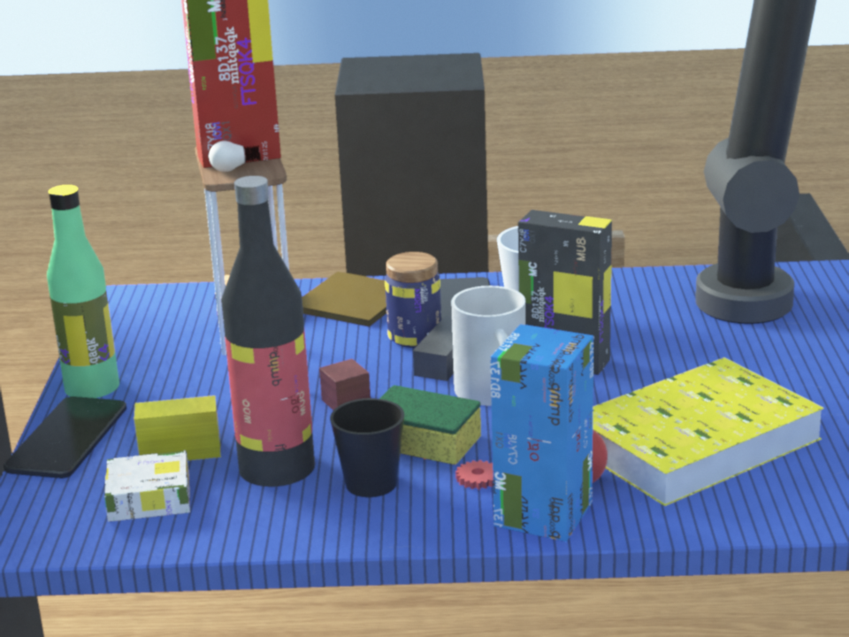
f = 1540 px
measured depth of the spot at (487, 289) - 1.65m
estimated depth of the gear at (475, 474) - 1.49m
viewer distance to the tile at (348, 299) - 1.86m
